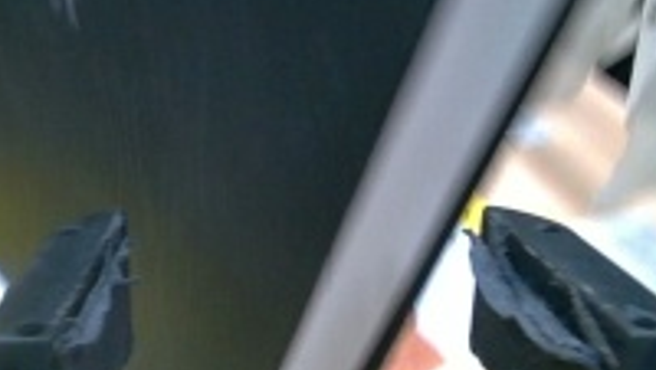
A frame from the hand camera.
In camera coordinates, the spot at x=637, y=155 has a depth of 15.6 in.
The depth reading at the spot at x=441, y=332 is 9.0 in.
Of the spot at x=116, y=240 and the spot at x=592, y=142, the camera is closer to the spot at x=116, y=240.
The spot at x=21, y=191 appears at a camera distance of 7.1 in.
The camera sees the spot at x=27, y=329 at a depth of 2.6 in.
